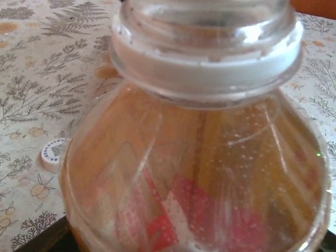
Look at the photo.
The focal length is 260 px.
The spot at pixel (x=16, y=55) is how far from the camera?
[a] 35.1 cm [b] 52.4 cm
a
For this image, determine the depth of the spot at pixel (x=20, y=188).
[a] 42.9 cm [b] 20.9 cm [c] 10.2 cm
b
Compute the depth of the spot at pixel (x=89, y=80) in camera coordinates.
[a] 17.0 cm [b] 9.0 cm [c] 32.0 cm
c
Depth of the spot at pixel (x=57, y=122) from the viewer?
[a] 26.5 cm [b] 47.7 cm
a
